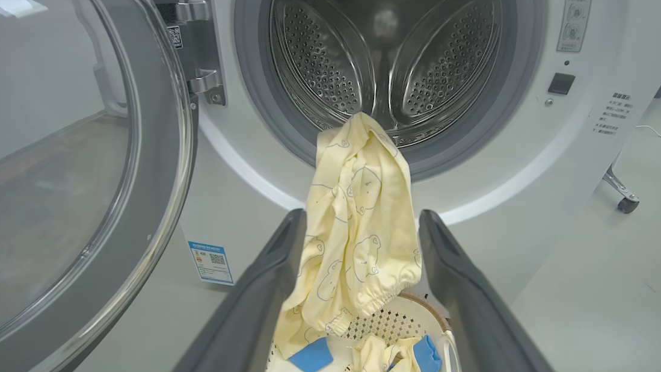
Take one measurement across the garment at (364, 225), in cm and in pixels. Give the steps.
Actual span ≈ 30.5 cm
Edge pixels: (341, 334), (385, 133)
Span in pixels = √((385 − 341)² + (334 − 133)²) = 206 px
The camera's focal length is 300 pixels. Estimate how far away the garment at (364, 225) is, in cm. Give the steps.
Depth = focal length × actual span / span in pixels = 300 × 30.5 / 206 = 44.4 cm
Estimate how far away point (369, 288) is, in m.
0.430
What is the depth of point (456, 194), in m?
0.408
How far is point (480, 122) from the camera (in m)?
0.348
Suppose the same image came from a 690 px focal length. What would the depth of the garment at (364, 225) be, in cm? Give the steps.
Depth = focal length × actual span / span in pixels = 690 × 30.5 / 206 = 102.2 cm
